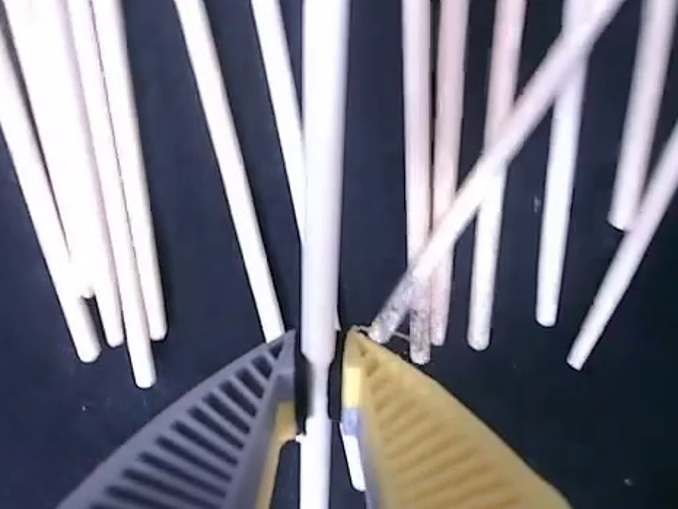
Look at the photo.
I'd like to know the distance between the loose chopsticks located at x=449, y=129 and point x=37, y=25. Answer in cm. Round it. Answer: 9 cm
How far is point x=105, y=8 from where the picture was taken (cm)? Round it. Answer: 14 cm
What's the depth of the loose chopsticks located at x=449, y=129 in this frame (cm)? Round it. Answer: 15 cm
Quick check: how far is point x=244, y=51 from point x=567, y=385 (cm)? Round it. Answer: 13 cm
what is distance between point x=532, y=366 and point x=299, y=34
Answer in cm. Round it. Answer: 11 cm
